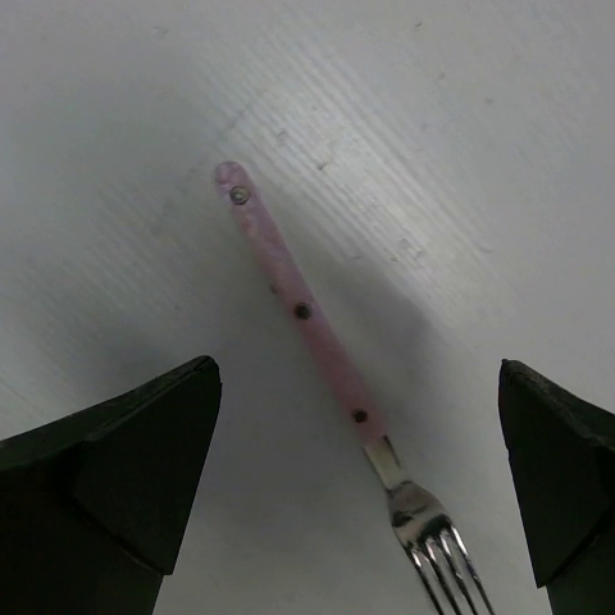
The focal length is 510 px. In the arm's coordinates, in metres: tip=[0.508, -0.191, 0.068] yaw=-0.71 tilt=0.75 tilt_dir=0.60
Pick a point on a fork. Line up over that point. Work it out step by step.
Fork: at (426, 531)
Spot straight below the gripper: (331, 332)
Gap right in the image ≈ 0.041 m
Gap up in the image ≈ -0.094 m
Image right, in the arm's axes = (cos(yaw), sin(yaw)) = (cos(-0.71), sin(-0.71)) = (0.758, -0.652)
Image up, in the arm's axes = (-sin(yaw), cos(yaw)) = (0.652, 0.758)
Move = gap right × image right + gap up × image up = 0.041 × (0.758, -0.652) + (-0.094) × (0.652, 0.758) = (-0.030, -0.098) m
New position = tip + move = (0.508, -0.191) + (-0.030, -0.098) = (0.478, -0.289) m
Length of the move = √((-0.030)² + (-0.098)²) = 0.102 m
Lined up to begin with (within 0.02 m)? 0.102 ≥ 0.02, so no
